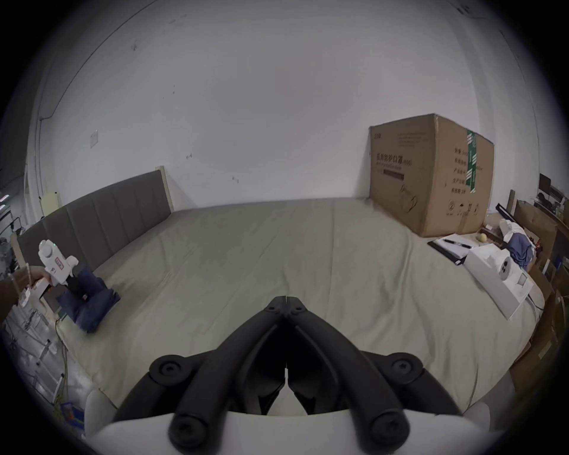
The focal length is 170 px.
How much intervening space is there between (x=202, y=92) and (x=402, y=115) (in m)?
1.403

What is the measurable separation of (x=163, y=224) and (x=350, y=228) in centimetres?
108.7

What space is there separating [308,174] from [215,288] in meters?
0.898

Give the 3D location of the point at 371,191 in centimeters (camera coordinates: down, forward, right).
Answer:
(-24.9, 104.6, 59.9)

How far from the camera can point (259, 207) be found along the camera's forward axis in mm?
1007

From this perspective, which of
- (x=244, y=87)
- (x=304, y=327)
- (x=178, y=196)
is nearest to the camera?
(x=304, y=327)

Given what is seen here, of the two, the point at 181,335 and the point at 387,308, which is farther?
the point at 387,308

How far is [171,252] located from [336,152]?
106.8cm

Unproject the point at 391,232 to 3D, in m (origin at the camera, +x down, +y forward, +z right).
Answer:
(0.017, 0.604, 0.439)

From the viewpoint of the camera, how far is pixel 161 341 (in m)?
0.239

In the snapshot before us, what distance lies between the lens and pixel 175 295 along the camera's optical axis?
370mm

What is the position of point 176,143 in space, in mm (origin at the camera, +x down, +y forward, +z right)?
(-619, 972, -794)

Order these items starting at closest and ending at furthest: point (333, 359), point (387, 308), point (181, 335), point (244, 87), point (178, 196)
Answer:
1. point (333, 359)
2. point (181, 335)
3. point (387, 308)
4. point (244, 87)
5. point (178, 196)

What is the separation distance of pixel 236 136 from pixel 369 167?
92.0 cm

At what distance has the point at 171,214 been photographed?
43.36 inches

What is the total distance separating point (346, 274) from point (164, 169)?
1.392 meters

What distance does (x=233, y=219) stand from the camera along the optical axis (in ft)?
2.774

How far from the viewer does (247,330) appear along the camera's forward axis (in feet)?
0.227

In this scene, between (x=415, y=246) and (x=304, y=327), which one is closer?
(x=304, y=327)

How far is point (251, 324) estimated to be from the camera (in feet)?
0.243

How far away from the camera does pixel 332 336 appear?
2.45 inches

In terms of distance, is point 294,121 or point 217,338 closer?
point 217,338

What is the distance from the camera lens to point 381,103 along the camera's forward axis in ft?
2.647
